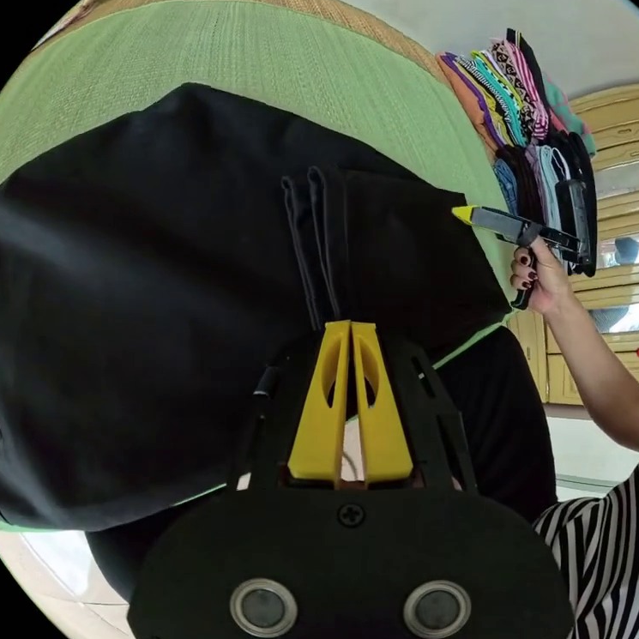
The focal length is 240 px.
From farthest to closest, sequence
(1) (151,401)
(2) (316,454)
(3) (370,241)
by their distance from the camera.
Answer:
(3) (370,241), (1) (151,401), (2) (316,454)

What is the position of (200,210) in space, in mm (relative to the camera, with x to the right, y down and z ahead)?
(-88, -78, 155)

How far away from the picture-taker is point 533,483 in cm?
18.5

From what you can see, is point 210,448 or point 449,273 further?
point 449,273

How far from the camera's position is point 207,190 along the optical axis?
6.20 inches

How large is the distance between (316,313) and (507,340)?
1.097 feet

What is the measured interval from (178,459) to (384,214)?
27.5cm

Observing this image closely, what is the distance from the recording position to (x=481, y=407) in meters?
0.276

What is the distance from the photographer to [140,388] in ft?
0.410

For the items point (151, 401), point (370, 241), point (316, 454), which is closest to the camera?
point (316, 454)

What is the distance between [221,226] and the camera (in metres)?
0.162

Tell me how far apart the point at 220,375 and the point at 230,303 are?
0.156ft

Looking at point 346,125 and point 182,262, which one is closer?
point 182,262

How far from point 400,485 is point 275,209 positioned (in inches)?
7.61

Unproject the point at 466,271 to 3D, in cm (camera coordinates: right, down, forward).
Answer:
(19.6, -6.8, 28.3)

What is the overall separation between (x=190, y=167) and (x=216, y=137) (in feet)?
0.113

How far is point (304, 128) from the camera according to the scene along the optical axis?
0.605 ft

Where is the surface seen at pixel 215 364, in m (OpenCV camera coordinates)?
(-0.069, 0.028, 0.150)

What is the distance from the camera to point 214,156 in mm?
158

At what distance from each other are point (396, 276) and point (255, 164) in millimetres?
165

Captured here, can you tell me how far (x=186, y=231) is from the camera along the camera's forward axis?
5.92 inches

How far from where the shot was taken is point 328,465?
0.061 metres

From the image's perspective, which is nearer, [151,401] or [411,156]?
[151,401]
